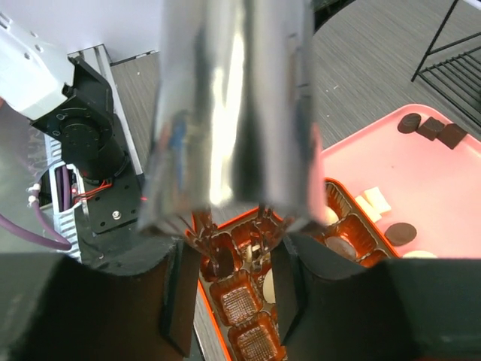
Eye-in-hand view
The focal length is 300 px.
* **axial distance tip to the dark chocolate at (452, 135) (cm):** 21.6
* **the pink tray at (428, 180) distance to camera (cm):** 37.7
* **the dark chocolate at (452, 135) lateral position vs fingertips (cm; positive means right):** 28.5
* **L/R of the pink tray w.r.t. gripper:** right
